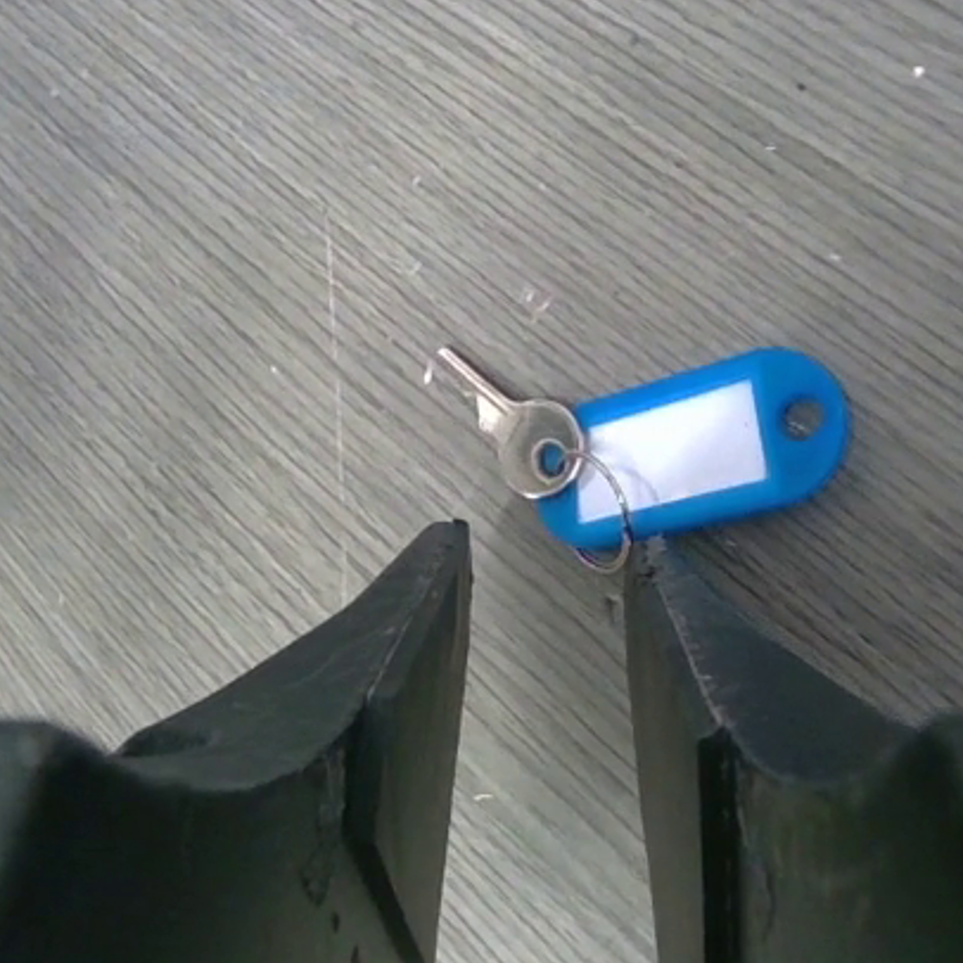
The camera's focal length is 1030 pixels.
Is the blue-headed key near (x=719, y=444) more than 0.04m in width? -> no
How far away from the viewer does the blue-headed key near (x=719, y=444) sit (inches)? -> about 5.5in
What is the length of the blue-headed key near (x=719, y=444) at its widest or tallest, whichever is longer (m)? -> about 0.040m
